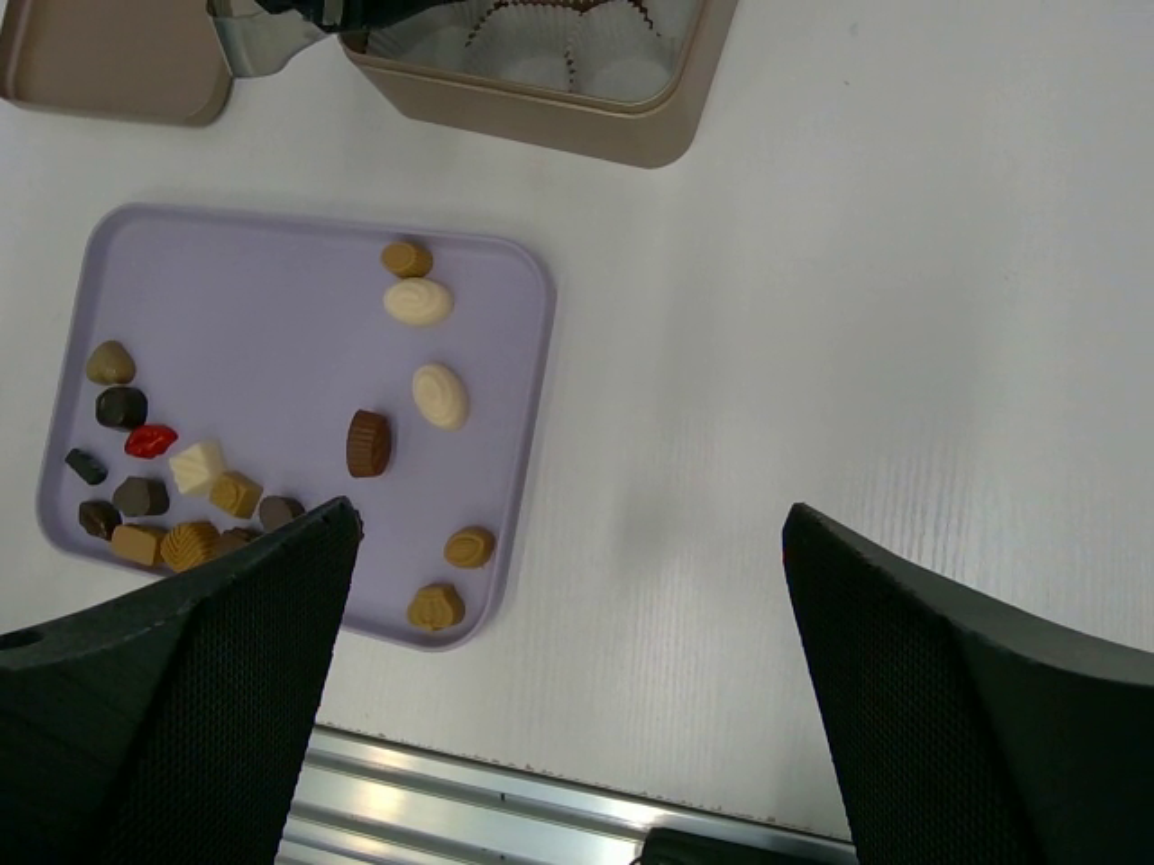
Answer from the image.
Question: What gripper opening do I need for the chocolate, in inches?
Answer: 0.9

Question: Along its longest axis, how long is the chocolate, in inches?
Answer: 1.4

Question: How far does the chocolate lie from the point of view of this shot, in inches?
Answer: 14.5

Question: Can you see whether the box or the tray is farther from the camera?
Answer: tray

